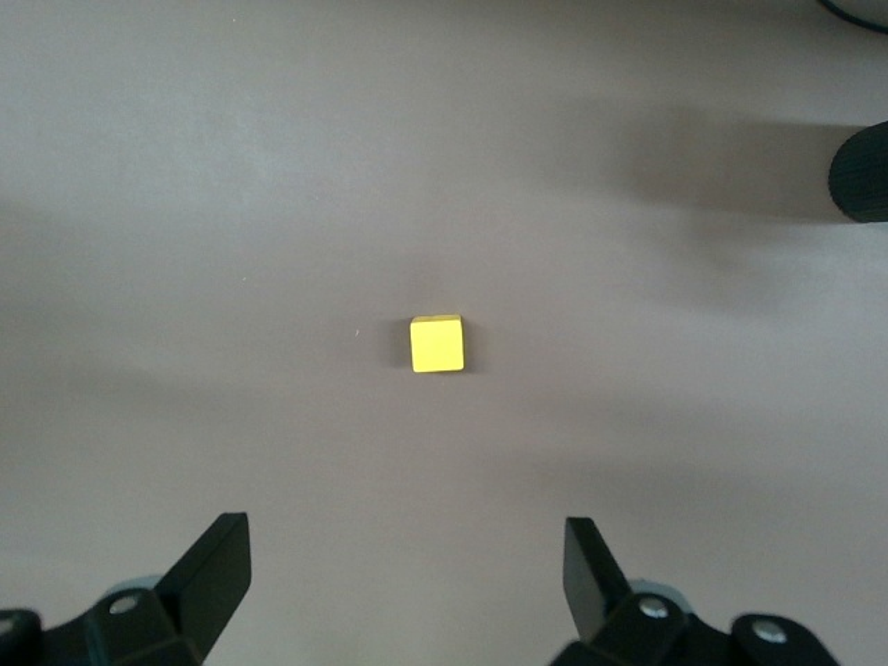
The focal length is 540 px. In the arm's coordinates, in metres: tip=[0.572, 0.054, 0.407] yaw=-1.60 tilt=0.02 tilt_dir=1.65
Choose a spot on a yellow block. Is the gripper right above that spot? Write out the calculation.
Yellow block: at (436, 336)
Where the gripper would land: (440, 353)
Gap right in the image ≈ -0.003 m
Gap up in the image ≈ 0.017 m
Image right, in the arm's axes = (cos(yaw), sin(yaw)) = (cos(-1.60), sin(-1.60)) = (-0.029, -1.000)
Image up, in the arm's axes = (-sin(yaw), cos(yaw)) = (1.000, -0.029)
Move = gap right · image right + gap up · image up = -0.003 · (-0.029, -1.000) + 0.017 · (1.000, -0.029) = (0.017, 0.003) m
Target = tip + move = (0.572, 0.054) + (0.017, 0.003) = (0.589, 0.057) m
Length of the move = √(0.017² + 0.003²) = 0.017 m
Lined up (within 0.02 m)? 0.017 < 0.02, so yes
